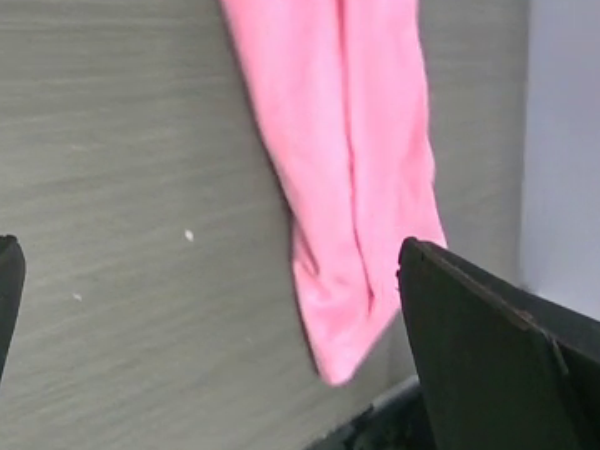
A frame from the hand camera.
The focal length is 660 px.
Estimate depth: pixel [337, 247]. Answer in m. Its depth is about 0.498 metres.
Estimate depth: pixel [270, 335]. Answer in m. Its depth is about 0.466 metres.
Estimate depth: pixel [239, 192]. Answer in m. Its depth is about 0.419 metres.
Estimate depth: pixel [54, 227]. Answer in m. Its depth is about 0.317 metres.
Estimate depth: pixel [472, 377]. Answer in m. Its depth is about 0.113 metres.
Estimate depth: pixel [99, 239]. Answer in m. Its depth is about 0.340 metres.
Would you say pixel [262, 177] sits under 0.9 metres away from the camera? Yep
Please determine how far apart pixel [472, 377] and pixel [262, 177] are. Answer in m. Looks like 0.331 metres.
